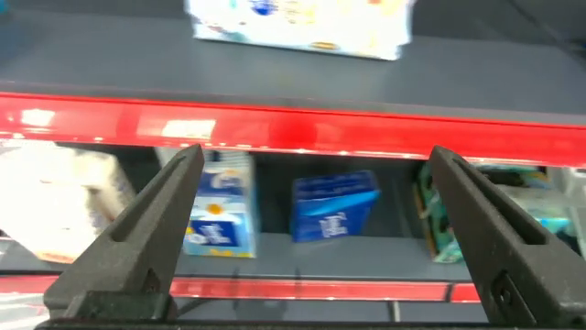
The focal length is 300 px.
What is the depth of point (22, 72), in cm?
27.2
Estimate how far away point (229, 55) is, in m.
0.305
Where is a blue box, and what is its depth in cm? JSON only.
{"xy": [334, 206], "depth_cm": 53.9}
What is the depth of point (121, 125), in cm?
25.7
